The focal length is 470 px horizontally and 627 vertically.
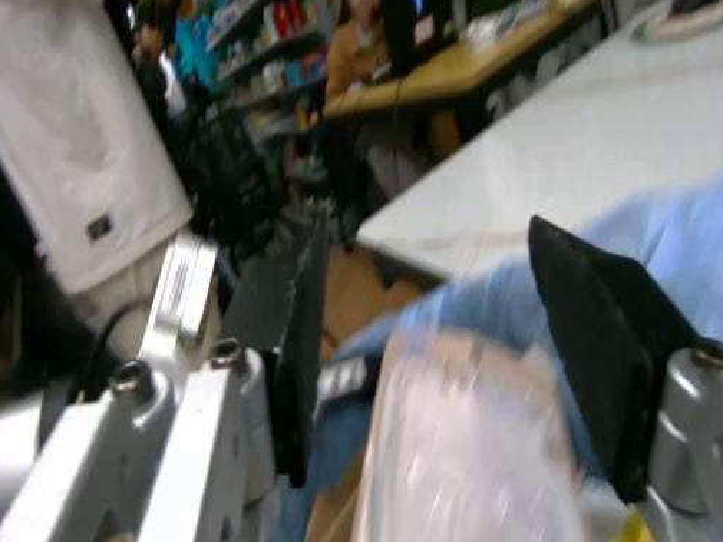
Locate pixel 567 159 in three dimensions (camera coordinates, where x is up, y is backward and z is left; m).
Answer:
(0.106, -0.575, -0.262)

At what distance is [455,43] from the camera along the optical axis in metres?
1.846

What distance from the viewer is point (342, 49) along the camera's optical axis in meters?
2.213

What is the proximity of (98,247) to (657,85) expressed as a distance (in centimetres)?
106.3

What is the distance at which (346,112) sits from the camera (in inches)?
77.43

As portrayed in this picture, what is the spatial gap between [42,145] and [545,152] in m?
0.974

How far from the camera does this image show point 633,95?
0.626 m

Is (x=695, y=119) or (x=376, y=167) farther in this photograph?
(x=376, y=167)

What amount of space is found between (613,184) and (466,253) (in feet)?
0.540

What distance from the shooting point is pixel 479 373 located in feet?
0.857

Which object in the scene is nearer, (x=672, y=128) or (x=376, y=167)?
(x=672, y=128)

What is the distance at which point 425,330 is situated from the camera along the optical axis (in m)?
0.291

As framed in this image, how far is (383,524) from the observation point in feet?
0.687

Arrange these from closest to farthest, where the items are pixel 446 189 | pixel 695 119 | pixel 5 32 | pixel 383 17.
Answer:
pixel 695 119 < pixel 446 189 < pixel 5 32 < pixel 383 17

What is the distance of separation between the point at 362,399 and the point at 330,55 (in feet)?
7.092

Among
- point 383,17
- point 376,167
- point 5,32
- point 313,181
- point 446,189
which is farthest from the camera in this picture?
point 313,181

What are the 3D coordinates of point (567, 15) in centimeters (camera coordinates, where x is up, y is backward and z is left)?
(63.3, -147.4, -68.0)

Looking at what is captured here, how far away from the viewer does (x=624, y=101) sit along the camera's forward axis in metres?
0.624

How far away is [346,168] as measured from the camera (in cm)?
231.6

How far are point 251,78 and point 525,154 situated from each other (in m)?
3.240

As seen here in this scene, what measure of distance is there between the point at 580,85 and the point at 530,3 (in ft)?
3.394

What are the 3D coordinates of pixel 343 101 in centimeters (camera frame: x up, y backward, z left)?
(56.7, -205.6, 7.6)

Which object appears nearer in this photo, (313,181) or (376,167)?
(376,167)
